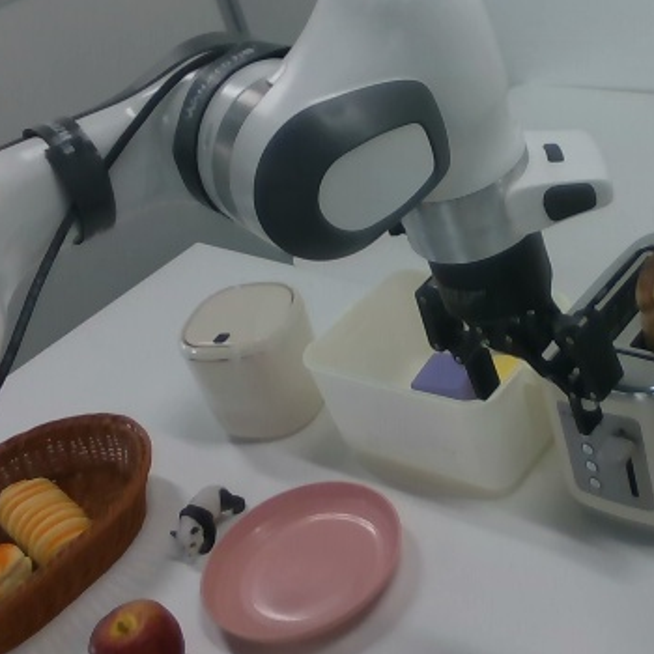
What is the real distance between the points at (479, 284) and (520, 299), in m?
0.030
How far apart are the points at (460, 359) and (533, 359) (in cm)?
8.3
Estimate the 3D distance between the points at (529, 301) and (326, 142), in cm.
20.2
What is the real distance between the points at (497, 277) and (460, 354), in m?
0.126
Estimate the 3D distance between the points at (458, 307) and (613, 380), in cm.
11.5
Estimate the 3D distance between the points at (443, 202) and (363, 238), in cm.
6.9
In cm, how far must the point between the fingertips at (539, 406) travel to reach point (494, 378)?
4.5
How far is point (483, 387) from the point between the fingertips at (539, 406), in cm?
4.5
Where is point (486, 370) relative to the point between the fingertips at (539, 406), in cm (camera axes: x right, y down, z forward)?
-3.8, -2.5, 1.6
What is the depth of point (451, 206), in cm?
65.4
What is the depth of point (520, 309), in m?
0.715
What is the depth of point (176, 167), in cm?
64.3
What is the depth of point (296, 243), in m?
0.591
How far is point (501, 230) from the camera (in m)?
0.671
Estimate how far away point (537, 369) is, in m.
0.751
